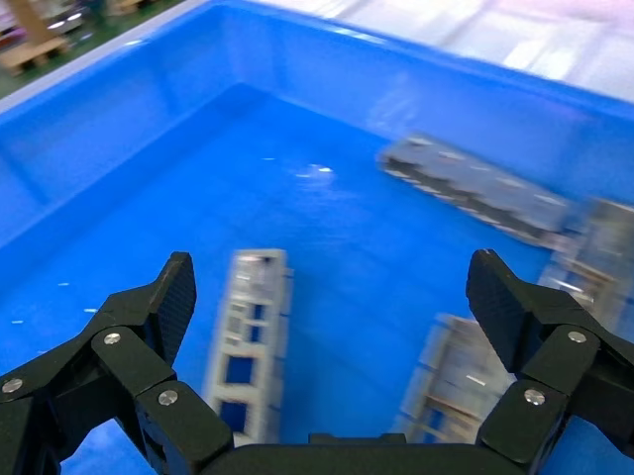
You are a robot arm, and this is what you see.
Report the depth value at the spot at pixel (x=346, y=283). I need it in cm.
25.4 centimeters.
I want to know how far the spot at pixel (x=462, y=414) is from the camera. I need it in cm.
19.4 centimeters.
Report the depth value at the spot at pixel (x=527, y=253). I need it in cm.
25.5 centimeters.
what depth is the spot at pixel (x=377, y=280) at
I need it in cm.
25.4 centimeters.
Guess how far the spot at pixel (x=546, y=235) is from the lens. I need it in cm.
25.1 centimeters.
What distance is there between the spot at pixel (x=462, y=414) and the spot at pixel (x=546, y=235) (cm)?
12.0 centimeters.
